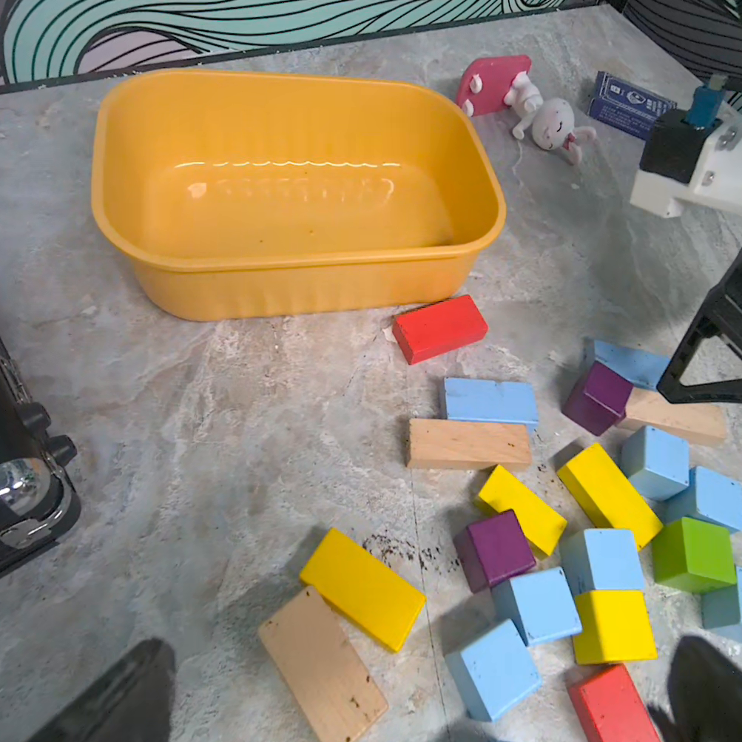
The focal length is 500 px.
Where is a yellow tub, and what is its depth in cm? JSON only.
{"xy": [284, 194], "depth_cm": 38.3}
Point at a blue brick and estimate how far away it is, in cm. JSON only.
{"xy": [491, 669], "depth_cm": 22.8}
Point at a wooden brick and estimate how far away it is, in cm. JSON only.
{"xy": [338, 697], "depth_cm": 21.1}
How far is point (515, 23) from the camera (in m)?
0.611
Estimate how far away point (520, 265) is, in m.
0.405
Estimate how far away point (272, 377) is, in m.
0.311
